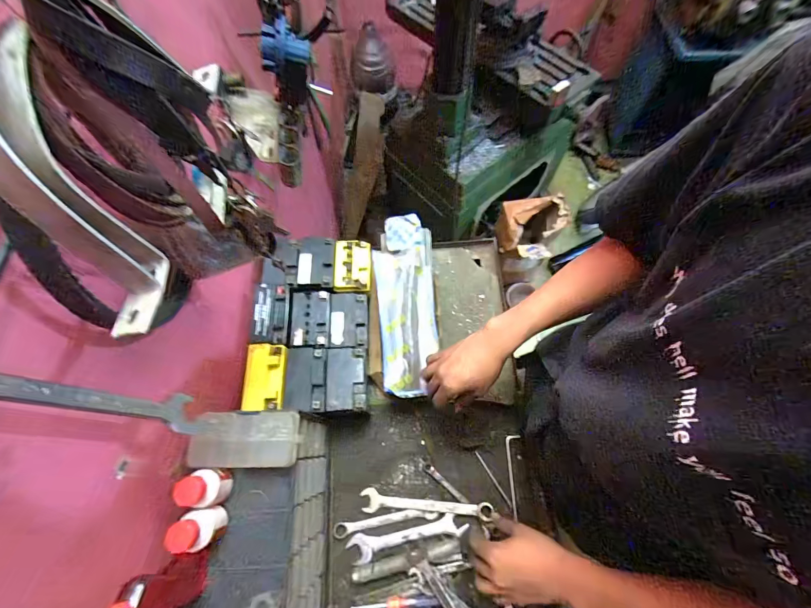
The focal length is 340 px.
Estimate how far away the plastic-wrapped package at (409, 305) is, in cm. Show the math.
Edges: (400, 215), (414, 398)
True size parallel to the image plane ≈ 35.0 cm
Size in the image = √((414 − 400)² + (398 − 215)²) = 184 px
Depth = focal length × true size ÷ size in the image = 340 × 35.0 ÷ 184 = 64.7 cm
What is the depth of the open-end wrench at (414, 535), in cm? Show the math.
Edges: (345, 548), (454, 516)
True size parallel to the image plane ≈ 19.3 cm
Size in the image = √((454 − 345)² + (548 − 516)²) = 114 px
Depth = focal length × true size ÷ size in the image = 340 × 19.3 ÷ 114 = 57.6 cm
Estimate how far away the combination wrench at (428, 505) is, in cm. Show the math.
Edges: (362, 497), (492, 506)
True size parallel to the image plane ≈ 22.5 cm
Size in the image = √((492 − 362)² + (506 − 497)²) = 130 px
Depth = focal length × true size ÷ size in the image = 340 × 22.5 ÷ 130 = 58.8 cm
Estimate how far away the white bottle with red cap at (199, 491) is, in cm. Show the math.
Edges: (173, 488), (232, 487)
True size parallel to the image plane ≈ 7.0 cm
Size in the image = √((232 − 173)² + (488 − 487)²) = 59 px
Depth = focal length × true size ÷ size in the image = 340 × 7.0 ÷ 59 = 40.3 cm
